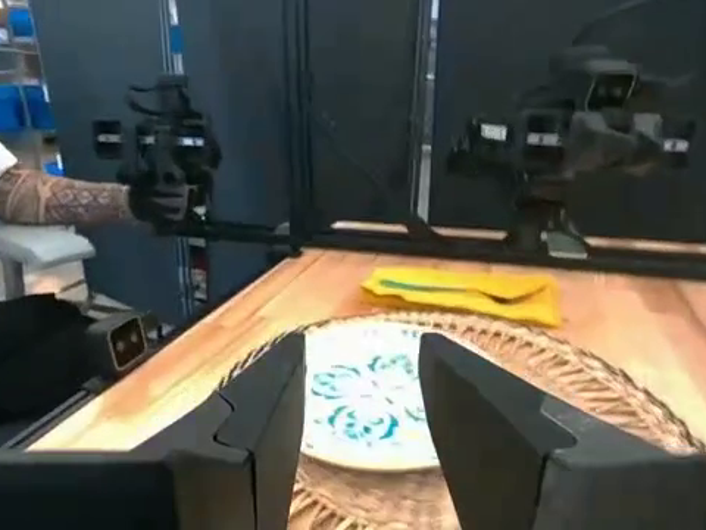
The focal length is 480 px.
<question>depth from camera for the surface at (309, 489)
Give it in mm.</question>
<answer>roughly 305 mm</answer>
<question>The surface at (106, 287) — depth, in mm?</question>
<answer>roughly 2017 mm</answer>
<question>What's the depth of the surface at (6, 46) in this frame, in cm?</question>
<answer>roughly 312.2 cm</answer>
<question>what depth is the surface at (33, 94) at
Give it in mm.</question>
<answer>roughly 3279 mm</answer>
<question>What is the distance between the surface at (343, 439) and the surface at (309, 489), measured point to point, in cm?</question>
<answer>roughly 4.2 cm</answer>
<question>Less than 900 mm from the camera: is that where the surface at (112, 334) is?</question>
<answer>yes</answer>
